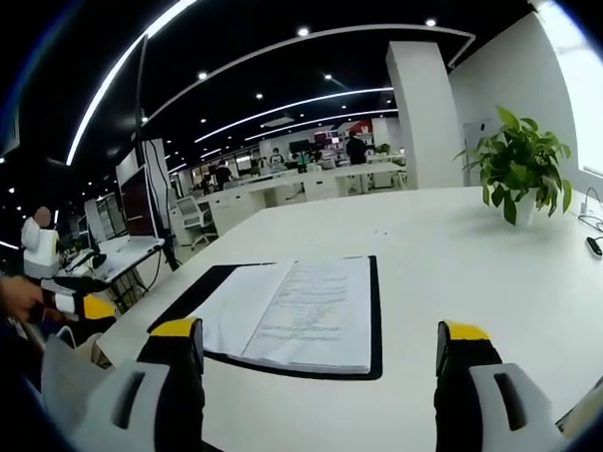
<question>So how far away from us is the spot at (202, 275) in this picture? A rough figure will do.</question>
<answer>57 centimeters.</answer>
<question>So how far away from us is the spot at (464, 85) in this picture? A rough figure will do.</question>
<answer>214 centimeters.</answer>
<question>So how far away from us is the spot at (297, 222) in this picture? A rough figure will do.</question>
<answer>89 centimeters.</answer>
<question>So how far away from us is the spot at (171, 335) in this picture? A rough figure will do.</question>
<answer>8 centimeters.</answer>
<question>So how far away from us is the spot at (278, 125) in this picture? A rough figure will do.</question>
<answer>554 centimeters.</answer>
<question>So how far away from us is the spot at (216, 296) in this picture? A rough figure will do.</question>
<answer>45 centimeters.</answer>
